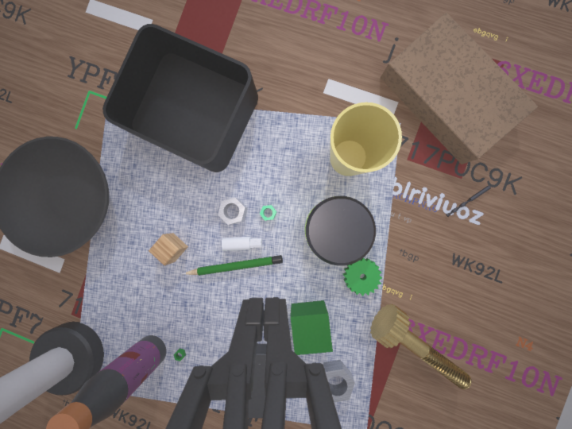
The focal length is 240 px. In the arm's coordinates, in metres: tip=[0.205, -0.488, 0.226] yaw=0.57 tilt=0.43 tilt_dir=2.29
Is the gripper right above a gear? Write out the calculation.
Gear: pixel (368, 278)
Spot straight below the gripper: (283, 255)
Error right in the image ≈ 0.108 m
Error up in the image ≈ -0.029 m
Image right, in the arm's axes = (cos(yaw), sin(yaw)) = (cos(0.57), sin(0.57)) = (0.842, 0.540)
Image up, in the arm's axes = (-sin(yaw), cos(yaw)) = (-0.540, 0.842)
Move = error right × image right + error up × image up = 0.108 × (0.842, 0.540) + (-0.029) × (-0.540, 0.842) = (0.107, 0.034) m
Target = tip + move = (0.205, -0.488) + (0.107, 0.034) = (0.312, -0.454) m
Distance to move = √(0.107² + 0.034²) = 0.112 m
Lined up (within 0.02 m)? 0.112 ≥ 0.02, so no
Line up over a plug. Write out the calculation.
Plug: pixel (240, 243)
Spot straight below the gripper: (283, 255)
Error right in the image ≈ -0.056 m
Error up in the image ≈ 0.018 m
Image right, in the arm's axes = (cos(yaw), sin(yaw)) = (cos(0.57), sin(0.57)) = (0.842, 0.540)
Image up, in the arm's axes = (-sin(yaw), cos(yaw)) = (-0.540, 0.842)
Move = error right × image right + error up × image up = -0.056 × (0.842, 0.540) + 0.018 × (-0.540, 0.842) = (-0.057, -0.015) m
Target = tip + move = (0.205, -0.488) + (-0.057, -0.015) = (0.148, -0.503) m
Distance to move = √((-0.057)² + (-0.015)²) = 0.059 m
Already lined up (within 0.02 m)? 0.059 ≥ 0.02, so no
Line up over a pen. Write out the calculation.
Pen: pixel (236, 265)
Spot straight below the gripper: (283, 255)
Error right in the image ≈ -0.062 m
Error up in the image ≈ -0.012 m
Image right, in the arm's axes = (cos(yaw), sin(yaw)) = (cos(0.57), sin(0.57)) = (0.842, 0.540)
Image up, in the arm's axes = (-sin(yaw), cos(yaw)) = (-0.540, 0.842)
Move = error right × image right + error up × image up = -0.062 × (0.842, 0.540) + (-0.012) × (-0.540, 0.842) = (-0.046, -0.044) m
Target = tip + move = (0.205, -0.488) + (-0.046, -0.044) = (0.159, -0.532) m
Distance to move = √((-0.046)² + (-0.044)²) = 0.064 m
Already lined up (within 0.02 m)? 0.064 ≥ 0.02, so no
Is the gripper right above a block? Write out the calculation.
Block: pixel (311, 327)
Spot straight below the gripper: (283, 255)
Error right in the image ≈ 0.033 m
Error up in the image ≈ -0.077 m
Image right, in the arm's axes = (cos(yaw), sin(yaw)) = (cos(0.57), sin(0.57)) = (0.842, 0.540)
Image up, in the arm's axes = (-sin(yaw), cos(yaw)) = (-0.540, 0.842)
Move = error right × image right + error up × image up = 0.033 × (0.842, 0.540) + (-0.077) × (-0.540, 0.842) = (0.069, -0.047) m
Target = tip + move = (0.205, -0.488) + (0.069, -0.047) = (0.274, -0.535) m
Distance to move = √(0.069² + (-0.047)²) = 0.083 m
Lined up (within 0.02 m)? 0.083 ≥ 0.02, so no
